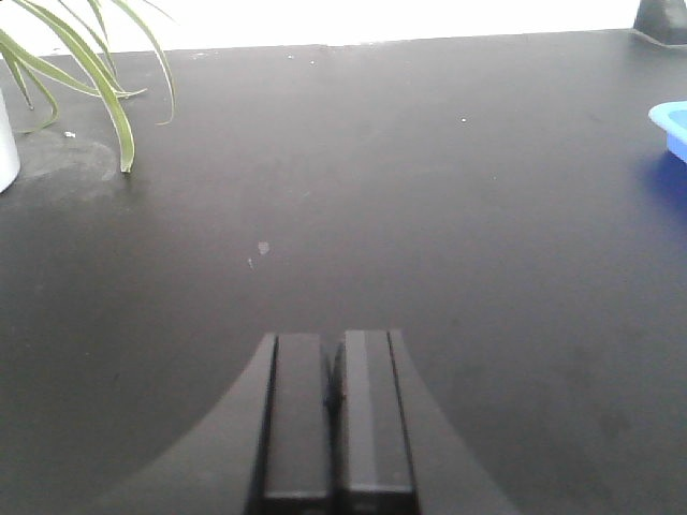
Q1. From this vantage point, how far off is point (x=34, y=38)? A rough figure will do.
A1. Approximately 0.77 metres

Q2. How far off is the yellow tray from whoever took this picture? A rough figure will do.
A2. I don't see a yellow tray.

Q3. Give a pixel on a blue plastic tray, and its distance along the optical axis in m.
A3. (x=670, y=119), 0.46 metres

